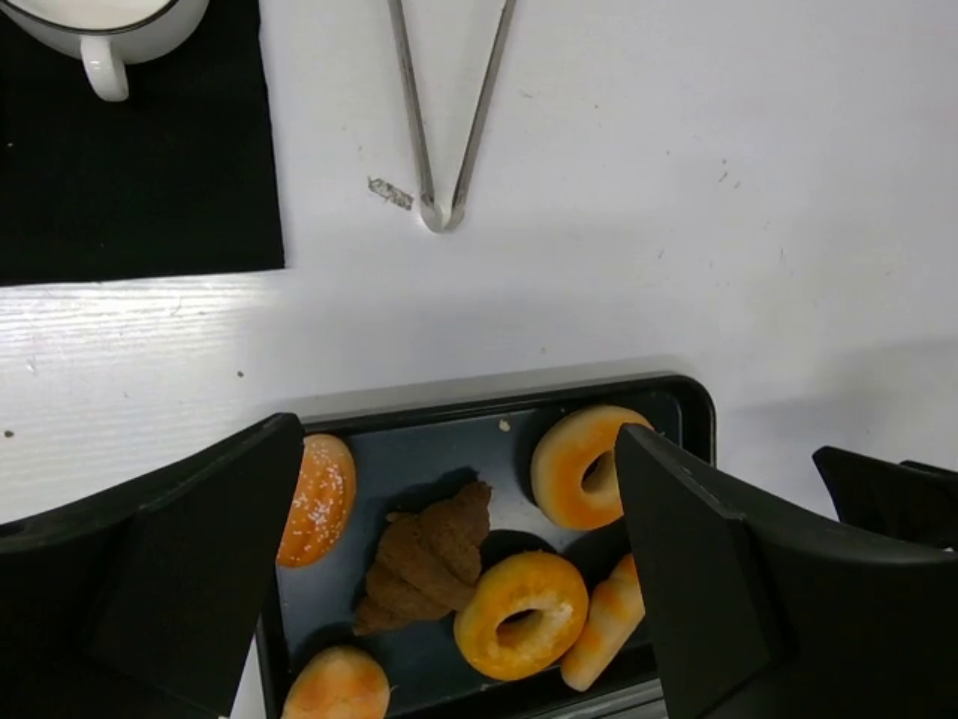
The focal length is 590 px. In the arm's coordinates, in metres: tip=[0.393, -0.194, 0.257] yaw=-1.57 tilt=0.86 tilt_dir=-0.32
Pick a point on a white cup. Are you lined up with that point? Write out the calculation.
White cup: pixel (111, 48)
Going straight down, the gripper lands at: (344, 361)
Offset right in the image ≈ -0.113 m
Offset up in the image ≈ 0.154 m
Image right, in the arm's axes = (cos(yaw), sin(yaw)) = (cos(-1.57), sin(-1.57)) = (0.001, -1.000)
Image up, in the arm's axes = (-sin(yaw), cos(yaw)) = (1.000, 0.001)
Move = offset right · image right + offset up · image up = -0.113 · (0.001, -1.000) + 0.154 · (1.000, 0.001) = (0.154, 0.113) m
Target = tip + move = (0.393, -0.194) + (0.154, 0.113) = (0.547, -0.081) m
Distance to move = √(0.154² + 0.113²) = 0.191 m
Lined up (within 0.02 m)? 0.191 ≥ 0.02, so no
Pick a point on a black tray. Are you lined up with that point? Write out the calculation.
Black tray: pixel (416, 456)
Going straight down, the gripper lands at: (344, 361)
Offset right in the image ≈ 0.047 m
Offset up in the image ≈ -0.065 m
Image right, in the arm's axes = (cos(yaw), sin(yaw)) = (cos(-1.57), sin(-1.57)) = (0.001, -1.000)
Image up, in the arm's axes = (-sin(yaw), cos(yaw)) = (1.000, 0.001)
Move = offset right · image right + offset up · image up = 0.047 · (0.001, -1.000) + (-0.065) · (1.000, 0.001) = (-0.065, -0.047) m
Target = tip + move = (0.393, -0.194) + (-0.065, -0.047) = (0.328, -0.241) m
Distance to move = √((-0.065)² + (-0.047)²) = 0.080 m
Lined up (within 0.02 m)? 0.080 ≥ 0.02, so no
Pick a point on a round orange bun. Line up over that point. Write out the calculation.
Round orange bun: pixel (345, 685)
Going straight down, the gripper lands at: (344, 361)
Offset right in the image ≈ -0.006 m
Offset up in the image ≈ -0.202 m
Image right, in the arm's axes = (cos(yaw), sin(yaw)) = (cos(-1.57), sin(-1.57)) = (0.001, -1.000)
Image up, in the arm's axes = (-sin(yaw), cos(yaw)) = (1.000, 0.001)
Move = offset right · image right + offset up · image up = -0.006 · (0.001, -1.000) + (-0.202) · (1.000, 0.001) = (-0.202, 0.006) m
Target = tip + move = (0.393, -0.194) + (-0.202, 0.006) = (0.191, -0.188) m
Distance to move = √((-0.202)² + 0.006²) = 0.202 m
Lined up before moving (within 0.02 m)? 0.202 ≥ 0.02, so no
